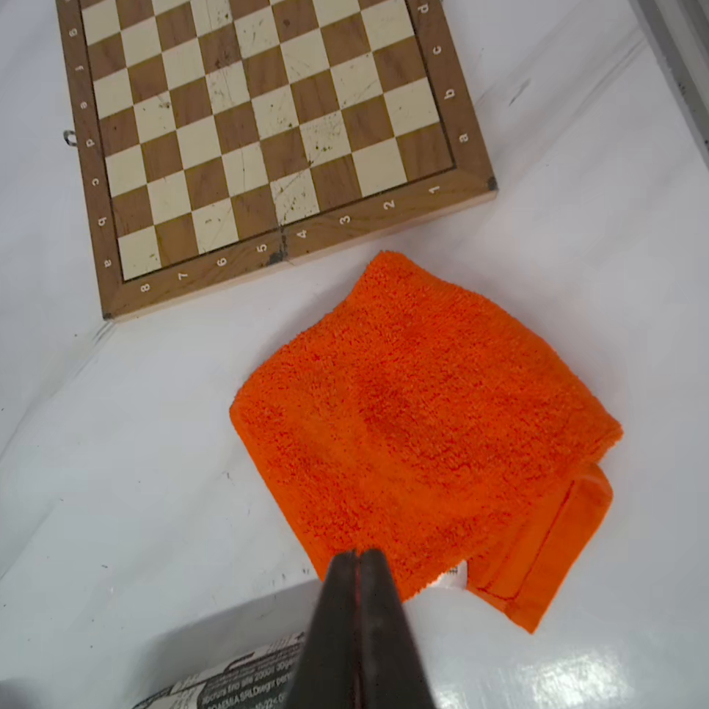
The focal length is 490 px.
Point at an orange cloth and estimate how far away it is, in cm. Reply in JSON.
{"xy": [426, 436], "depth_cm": 22.7}
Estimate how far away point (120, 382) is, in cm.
30.5
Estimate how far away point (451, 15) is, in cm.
29.2
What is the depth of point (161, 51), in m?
0.312
